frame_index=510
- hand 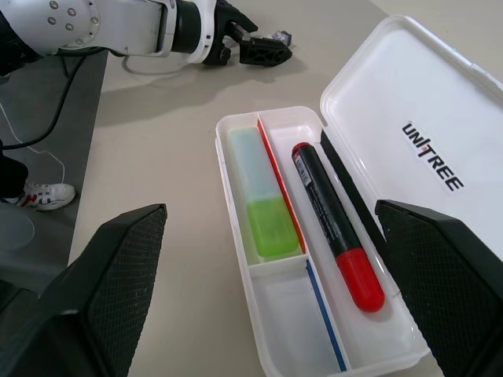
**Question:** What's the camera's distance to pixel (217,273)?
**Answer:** approx. 20.1 cm

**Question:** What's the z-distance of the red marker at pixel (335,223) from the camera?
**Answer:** approx. 19.9 cm

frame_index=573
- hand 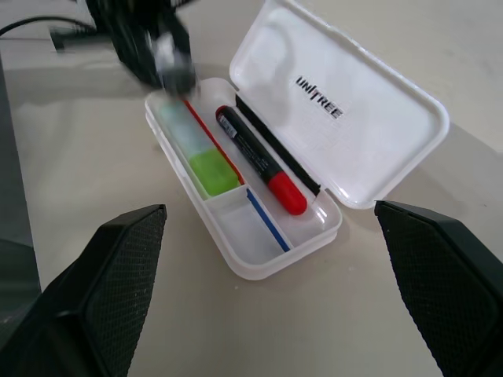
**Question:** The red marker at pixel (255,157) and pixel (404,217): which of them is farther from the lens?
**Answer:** the red marker at pixel (255,157)

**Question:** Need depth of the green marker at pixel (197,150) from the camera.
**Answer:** approx. 25.6 cm

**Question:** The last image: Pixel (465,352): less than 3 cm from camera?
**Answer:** no

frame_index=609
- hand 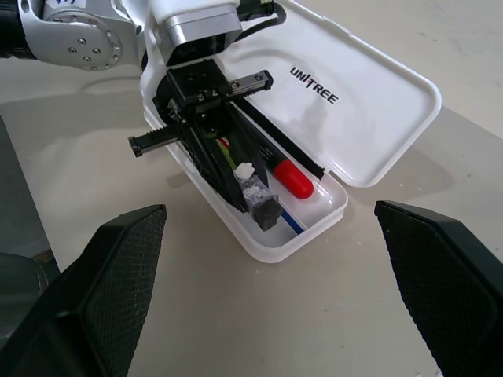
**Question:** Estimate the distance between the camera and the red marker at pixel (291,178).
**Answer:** approx. 24.0 cm

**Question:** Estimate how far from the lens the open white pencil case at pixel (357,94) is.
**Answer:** approx. 25.6 cm

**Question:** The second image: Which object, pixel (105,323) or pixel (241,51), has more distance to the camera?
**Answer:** pixel (241,51)

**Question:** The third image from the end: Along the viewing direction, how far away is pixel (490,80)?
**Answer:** approx. 15.5 cm

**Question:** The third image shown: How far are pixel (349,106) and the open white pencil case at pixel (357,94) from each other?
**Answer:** approx. 1.2 cm

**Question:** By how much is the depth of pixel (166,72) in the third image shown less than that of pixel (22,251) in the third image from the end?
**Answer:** 14.9 cm

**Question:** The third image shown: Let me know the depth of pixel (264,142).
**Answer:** approx. 25.4 cm

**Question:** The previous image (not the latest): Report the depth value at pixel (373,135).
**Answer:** approx. 23.6 cm

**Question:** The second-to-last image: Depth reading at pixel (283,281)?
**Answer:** approx. 20.8 cm

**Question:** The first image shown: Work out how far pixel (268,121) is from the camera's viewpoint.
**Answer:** approx. 27.6 cm

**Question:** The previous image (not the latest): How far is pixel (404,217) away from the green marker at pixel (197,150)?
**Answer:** approx. 19.3 cm

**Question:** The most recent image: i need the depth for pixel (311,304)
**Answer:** approx. 20.2 cm

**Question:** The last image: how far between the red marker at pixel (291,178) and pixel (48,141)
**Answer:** approx. 22.7 cm

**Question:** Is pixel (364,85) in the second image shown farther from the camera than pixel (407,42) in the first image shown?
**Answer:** yes

